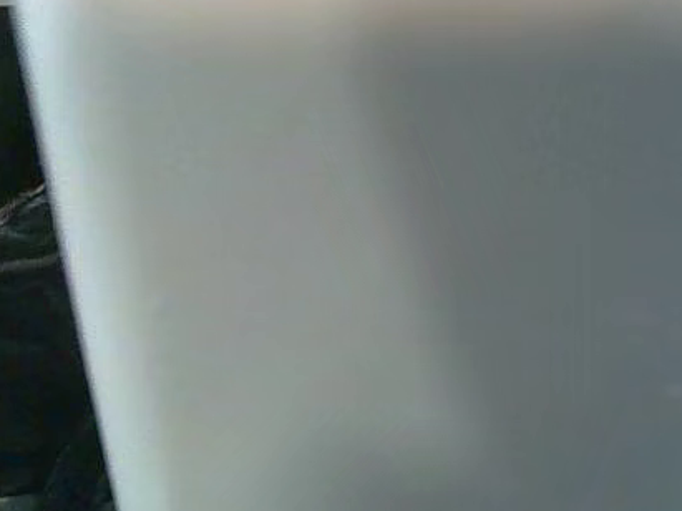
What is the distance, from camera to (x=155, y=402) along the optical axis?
52 mm

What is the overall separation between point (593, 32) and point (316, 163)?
1.8cm

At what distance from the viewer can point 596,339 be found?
0.05 m

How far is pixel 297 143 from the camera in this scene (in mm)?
44

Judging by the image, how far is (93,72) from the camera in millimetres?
44

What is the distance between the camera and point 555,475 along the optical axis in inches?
1.97

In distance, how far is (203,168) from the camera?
0.05 m

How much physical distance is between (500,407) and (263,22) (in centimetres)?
3.1

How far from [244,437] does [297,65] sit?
2.8 cm

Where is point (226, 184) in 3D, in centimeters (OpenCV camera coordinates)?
(-0.8, -0.5, 4.6)

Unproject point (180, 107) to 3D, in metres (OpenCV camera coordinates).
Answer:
(-0.011, -0.010, 0.044)

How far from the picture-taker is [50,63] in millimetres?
44

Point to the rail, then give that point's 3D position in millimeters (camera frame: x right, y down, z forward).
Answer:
[442, 287], at (7, 2, 46)

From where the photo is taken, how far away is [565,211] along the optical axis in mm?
43

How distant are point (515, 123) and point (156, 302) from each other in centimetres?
2.8
